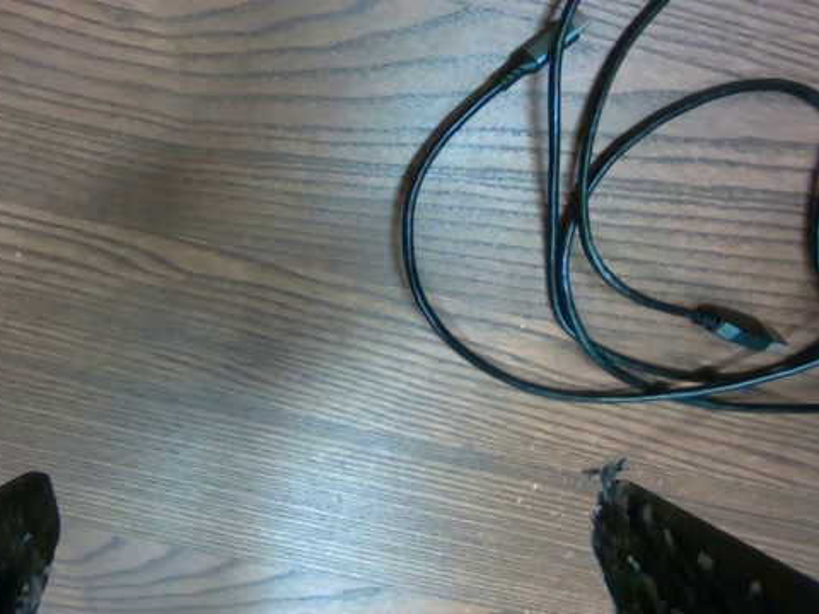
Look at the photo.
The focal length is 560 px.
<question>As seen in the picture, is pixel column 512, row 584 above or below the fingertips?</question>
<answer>Below.</answer>
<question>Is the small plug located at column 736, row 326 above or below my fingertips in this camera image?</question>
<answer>Above.</answer>
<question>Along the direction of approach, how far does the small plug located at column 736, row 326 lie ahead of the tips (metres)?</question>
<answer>0.160 m.</answer>
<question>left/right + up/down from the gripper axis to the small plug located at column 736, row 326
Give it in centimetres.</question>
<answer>Right 19.2 cm, then down 5.0 cm.</answer>
